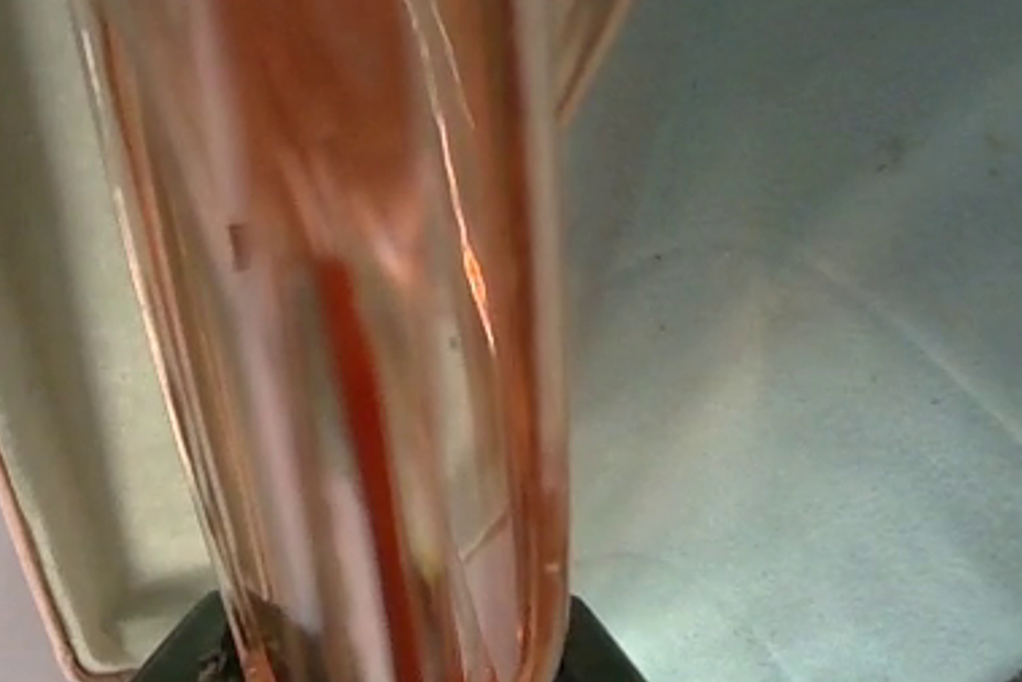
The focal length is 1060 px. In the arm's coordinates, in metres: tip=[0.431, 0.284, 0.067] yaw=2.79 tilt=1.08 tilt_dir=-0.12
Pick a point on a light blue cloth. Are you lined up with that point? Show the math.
Light blue cloth: at (904, 208)
Spot straight below the gripper: (807, 430)
Error right in the image ≈ -0.001 m
Error up in the image ≈ 0.028 m
Image right, in the arm's axes = (cos(yaw), sin(yaw)) = (cos(2.79), sin(2.79)) = (-0.939, 0.344)
Image up, in the arm's axes = (-sin(yaw), cos(yaw)) = (-0.344, -0.939)
Move = error right × image right + error up × image up = -0.001 × (-0.939, 0.344) + 0.028 × (-0.344, -0.939) = (-0.009, -0.027) m
Goal = tip + move = (0.431, 0.284) + (-0.009, -0.027) = (0.422, 0.257) m
Length of the move = √((-0.009)² + (-0.027)²) = 0.028 m
Lined up (within 0.02 m)? 0.028 ≥ 0.02, so no
